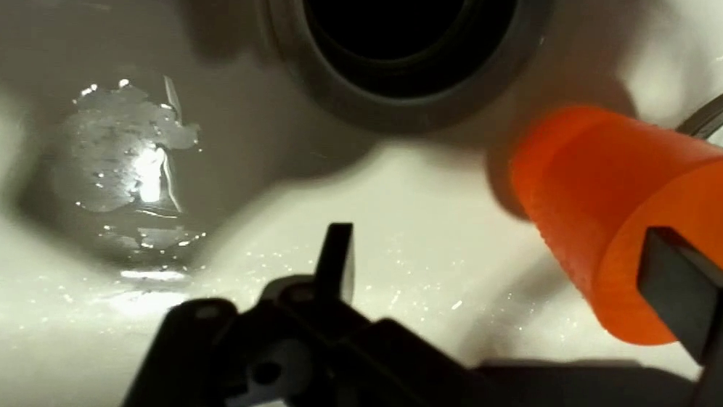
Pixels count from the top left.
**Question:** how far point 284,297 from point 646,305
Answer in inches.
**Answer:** 5.0 in

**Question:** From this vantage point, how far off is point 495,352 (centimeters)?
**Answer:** 29.0 cm

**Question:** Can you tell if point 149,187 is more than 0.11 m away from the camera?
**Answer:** yes

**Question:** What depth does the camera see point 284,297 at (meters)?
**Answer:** 0.115 m

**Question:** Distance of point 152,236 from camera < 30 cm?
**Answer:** yes

